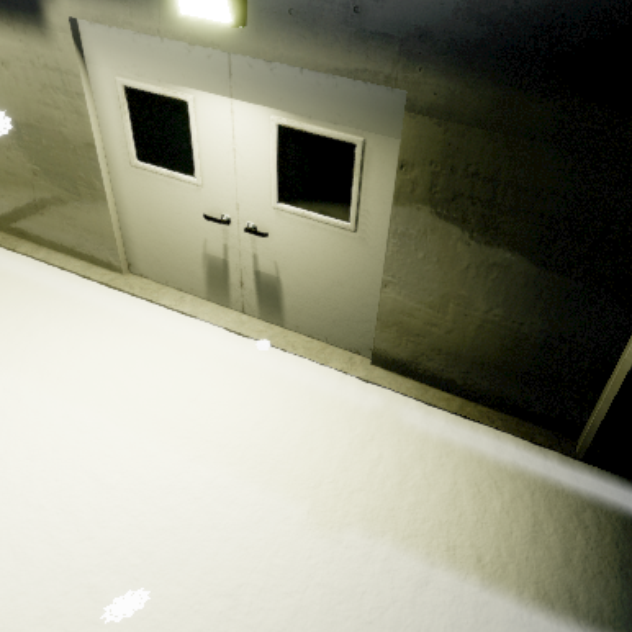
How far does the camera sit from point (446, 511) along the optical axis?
12.4 feet

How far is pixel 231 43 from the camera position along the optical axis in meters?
4.07

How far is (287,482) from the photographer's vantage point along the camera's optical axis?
398cm

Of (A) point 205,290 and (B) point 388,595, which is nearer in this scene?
(B) point 388,595

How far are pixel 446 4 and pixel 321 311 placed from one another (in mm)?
2782

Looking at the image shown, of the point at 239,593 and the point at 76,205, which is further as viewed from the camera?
the point at 76,205

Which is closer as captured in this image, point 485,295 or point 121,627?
point 121,627

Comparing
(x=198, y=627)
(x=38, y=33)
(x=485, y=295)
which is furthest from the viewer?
(x=38, y=33)

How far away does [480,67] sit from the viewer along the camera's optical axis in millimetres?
3283

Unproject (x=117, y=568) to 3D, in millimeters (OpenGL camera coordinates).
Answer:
(-1228, -1601, -3445)

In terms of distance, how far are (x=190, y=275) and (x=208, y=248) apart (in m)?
0.49

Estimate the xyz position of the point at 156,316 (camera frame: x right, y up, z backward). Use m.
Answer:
(-1.59, -0.02, -5.62)

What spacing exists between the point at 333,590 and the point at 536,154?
314 centimetres

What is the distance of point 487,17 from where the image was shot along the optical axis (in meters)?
3.13

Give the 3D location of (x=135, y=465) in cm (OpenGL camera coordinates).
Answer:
(-132, -113, -410)

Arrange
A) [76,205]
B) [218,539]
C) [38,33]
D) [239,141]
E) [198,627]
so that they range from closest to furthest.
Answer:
[198,627] → [218,539] → [239,141] → [38,33] → [76,205]

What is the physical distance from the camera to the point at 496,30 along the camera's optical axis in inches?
123

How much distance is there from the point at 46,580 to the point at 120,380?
5.84ft

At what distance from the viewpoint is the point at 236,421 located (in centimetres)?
445

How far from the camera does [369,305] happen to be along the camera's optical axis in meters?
4.80

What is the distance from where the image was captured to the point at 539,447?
4.29 m

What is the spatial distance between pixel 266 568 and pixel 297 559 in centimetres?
21

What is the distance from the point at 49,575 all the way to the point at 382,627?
6.81ft
